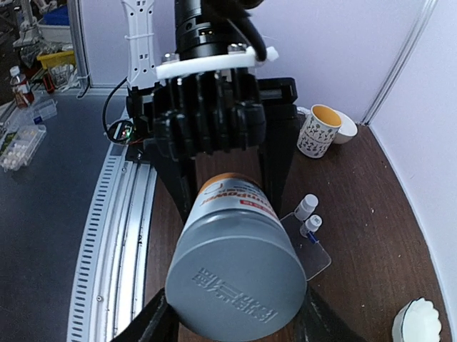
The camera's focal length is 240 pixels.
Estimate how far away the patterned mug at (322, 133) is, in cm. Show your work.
Actual span ≈ 8.3 cm
Edge pixels: (304, 124), (334, 139)
Span in pixels = sqrt((334 - 304)^2 + (139 - 124)^2) = 34 px
Distance = focal length * actual span / span in pixels = 240 * 8.3 / 34 = 58.6 cm
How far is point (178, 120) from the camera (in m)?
0.07
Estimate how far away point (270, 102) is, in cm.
14.2
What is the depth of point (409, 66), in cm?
61.4
